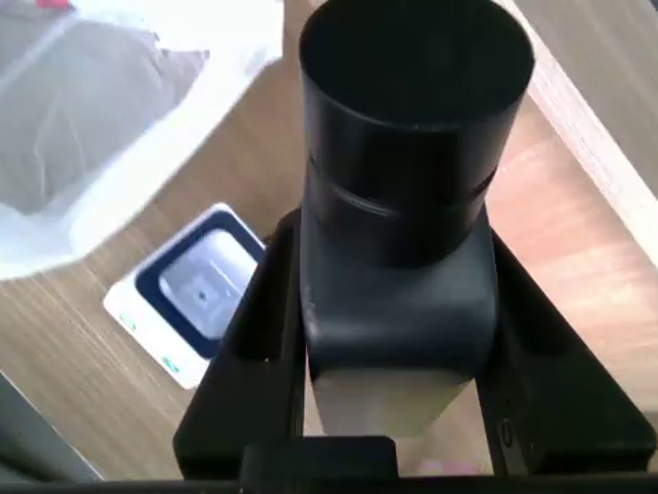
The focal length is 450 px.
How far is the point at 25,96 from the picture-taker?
37.1cm

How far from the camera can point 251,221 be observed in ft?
1.36

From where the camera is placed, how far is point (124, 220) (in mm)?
351

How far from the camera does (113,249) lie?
36.5 cm

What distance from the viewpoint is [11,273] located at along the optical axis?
312mm

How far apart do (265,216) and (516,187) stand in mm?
235

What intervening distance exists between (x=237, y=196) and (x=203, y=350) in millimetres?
141

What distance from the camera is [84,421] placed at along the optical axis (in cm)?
33.0

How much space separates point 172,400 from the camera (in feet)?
1.19

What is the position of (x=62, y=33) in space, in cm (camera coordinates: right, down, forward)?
(-23.2, -18.6, 39.2)

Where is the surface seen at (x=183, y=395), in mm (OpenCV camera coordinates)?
(-118, 120, 364)

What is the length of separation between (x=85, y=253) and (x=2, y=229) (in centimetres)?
5.6

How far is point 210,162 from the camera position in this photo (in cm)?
41.0

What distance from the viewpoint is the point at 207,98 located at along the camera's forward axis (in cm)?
37.3

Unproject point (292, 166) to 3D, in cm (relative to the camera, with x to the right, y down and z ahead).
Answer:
(-3.6, -8.0, 44.9)

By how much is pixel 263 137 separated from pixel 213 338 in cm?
20.1

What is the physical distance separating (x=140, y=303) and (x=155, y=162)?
0.369ft

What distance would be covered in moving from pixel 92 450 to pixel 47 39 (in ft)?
1.11
